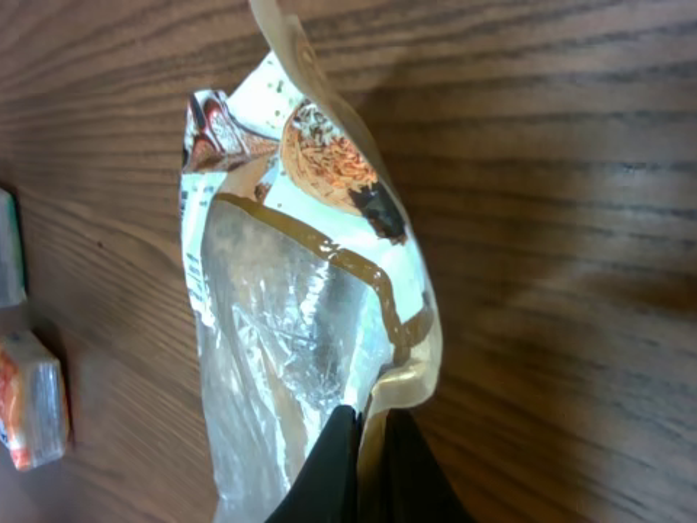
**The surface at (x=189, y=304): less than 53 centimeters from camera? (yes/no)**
Yes

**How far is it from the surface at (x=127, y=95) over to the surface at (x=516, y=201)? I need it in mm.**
175 millimeters

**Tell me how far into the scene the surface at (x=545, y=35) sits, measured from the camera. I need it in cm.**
10.4 centimeters

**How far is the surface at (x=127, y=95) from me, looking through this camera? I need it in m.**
0.209 meters

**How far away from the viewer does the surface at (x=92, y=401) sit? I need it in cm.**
29.9 centimeters

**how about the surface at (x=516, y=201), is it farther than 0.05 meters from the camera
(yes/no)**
Yes

